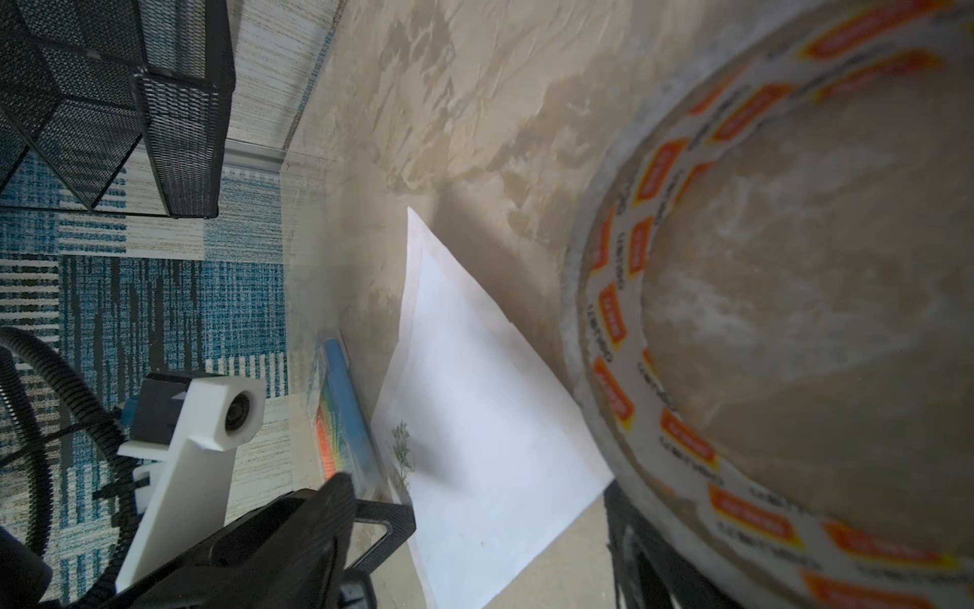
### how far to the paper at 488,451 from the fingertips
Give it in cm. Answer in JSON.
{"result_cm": 5.1}

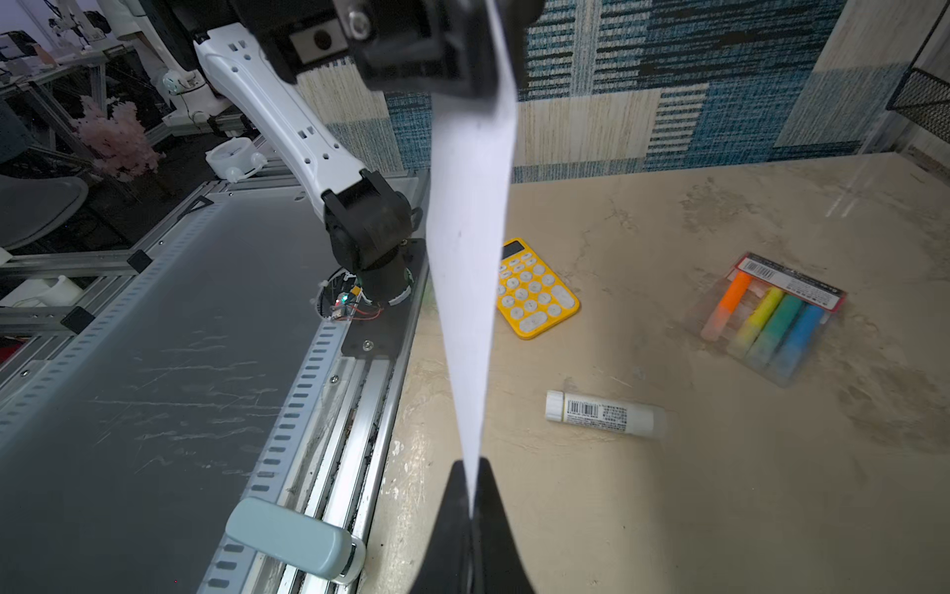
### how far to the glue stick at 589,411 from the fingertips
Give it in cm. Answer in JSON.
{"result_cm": 23.1}

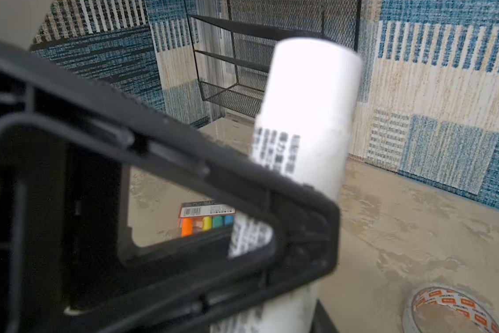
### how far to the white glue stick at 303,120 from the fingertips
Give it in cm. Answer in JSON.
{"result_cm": 6.4}

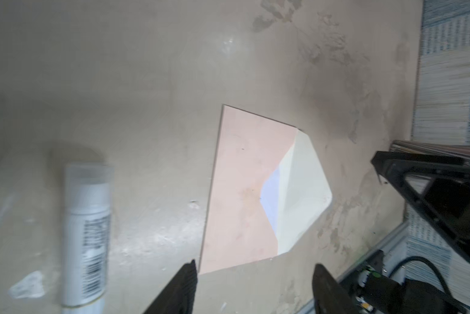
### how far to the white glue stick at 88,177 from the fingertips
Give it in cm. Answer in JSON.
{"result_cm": 12.6}

